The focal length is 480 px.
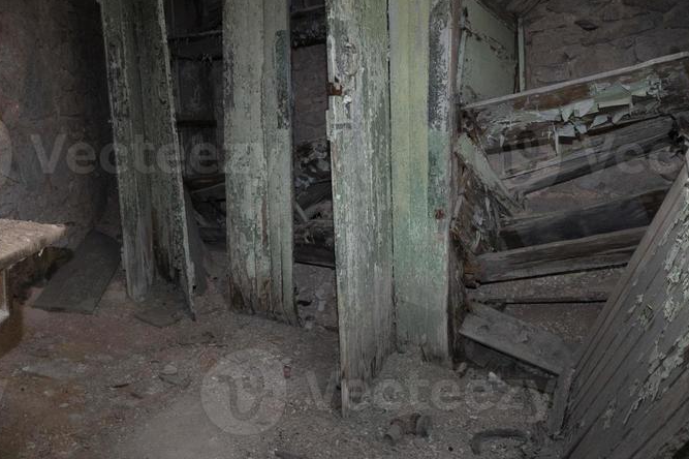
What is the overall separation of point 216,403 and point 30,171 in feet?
6.87

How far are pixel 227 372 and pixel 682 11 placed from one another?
311 centimetres

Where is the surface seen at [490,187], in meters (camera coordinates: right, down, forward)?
(0.72, -0.24, 2.47)

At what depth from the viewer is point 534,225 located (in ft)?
8.01

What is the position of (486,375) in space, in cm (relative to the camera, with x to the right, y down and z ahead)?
(71, 73, 262)

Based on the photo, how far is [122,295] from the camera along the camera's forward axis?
11.8 ft

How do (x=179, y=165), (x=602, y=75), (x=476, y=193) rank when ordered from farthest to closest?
(x=179, y=165)
(x=476, y=193)
(x=602, y=75)

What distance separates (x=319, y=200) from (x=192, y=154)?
1268 mm

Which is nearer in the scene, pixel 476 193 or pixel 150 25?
pixel 476 193

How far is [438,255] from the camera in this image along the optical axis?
2540 millimetres

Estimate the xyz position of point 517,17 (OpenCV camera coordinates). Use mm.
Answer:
(1023, -1309, 2863)

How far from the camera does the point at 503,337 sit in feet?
8.47

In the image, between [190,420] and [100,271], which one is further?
[100,271]

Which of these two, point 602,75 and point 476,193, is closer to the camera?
point 602,75

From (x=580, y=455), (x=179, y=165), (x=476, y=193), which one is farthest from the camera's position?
(x=179, y=165)

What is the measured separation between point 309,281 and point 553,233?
66.7 inches

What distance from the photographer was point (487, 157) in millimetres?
2480

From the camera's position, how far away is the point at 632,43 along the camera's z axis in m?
2.66

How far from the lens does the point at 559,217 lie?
241 cm

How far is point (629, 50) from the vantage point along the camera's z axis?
267cm

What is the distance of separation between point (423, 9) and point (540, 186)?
104 centimetres

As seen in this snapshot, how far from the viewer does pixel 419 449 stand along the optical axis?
2198 millimetres

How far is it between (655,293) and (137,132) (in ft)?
11.0
